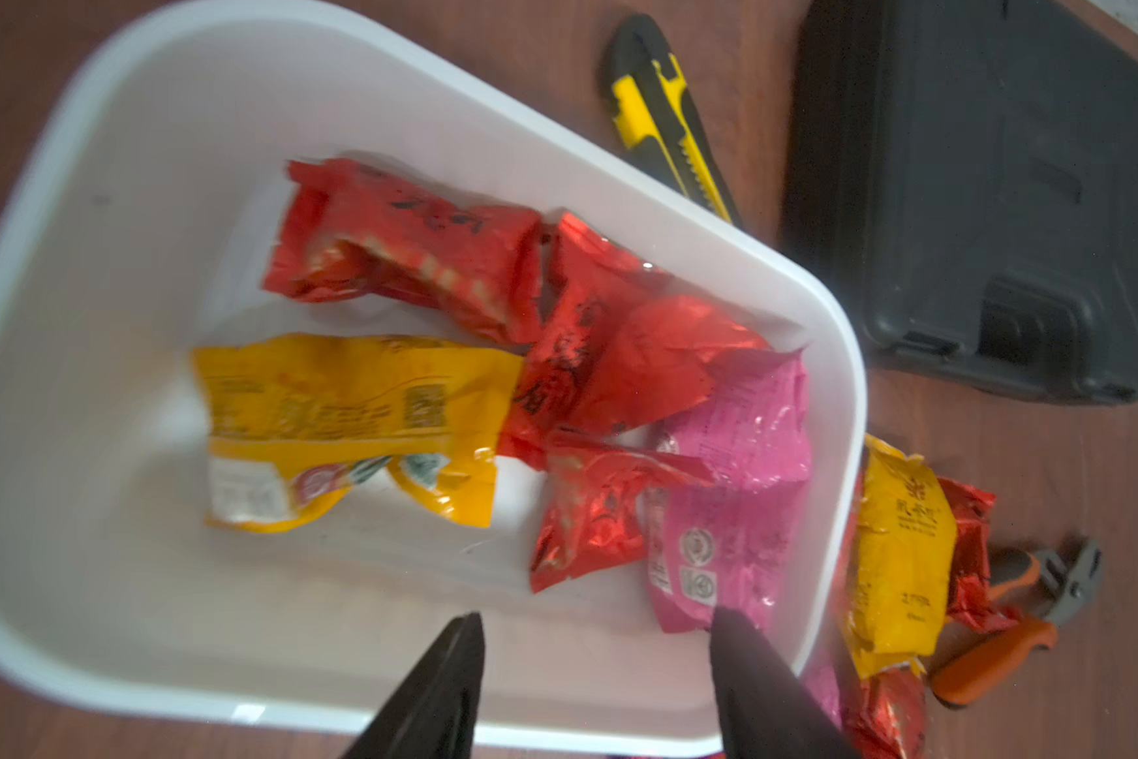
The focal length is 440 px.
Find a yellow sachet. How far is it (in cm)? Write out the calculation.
Position in the image: (350, 410)
Endpoints: (209, 435), (502, 427)
Size in the image = √((502 - 209)² + (435 - 427)²) = 293 px
Real size ≈ 8.5 cm
Distance = focal length × real size / size in the image = 440 × 8.5 / 293 = 12.8 cm
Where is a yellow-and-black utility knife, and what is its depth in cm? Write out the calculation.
Position in the image: (661, 124)
Endpoints: (624, 145), (698, 115)
Size in the image = √((698 - 624)² + (145 - 115)²) = 80 px
Real size ≈ 3.8 cm
Distance = focal length × real size / size in the image = 440 × 3.8 / 80 = 20.9 cm
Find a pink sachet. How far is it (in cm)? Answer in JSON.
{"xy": [729, 519], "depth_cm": 17.2}
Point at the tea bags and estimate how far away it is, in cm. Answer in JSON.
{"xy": [406, 239], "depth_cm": 13.3}
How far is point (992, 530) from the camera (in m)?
0.301
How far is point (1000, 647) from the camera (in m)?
0.285
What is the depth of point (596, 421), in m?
0.160
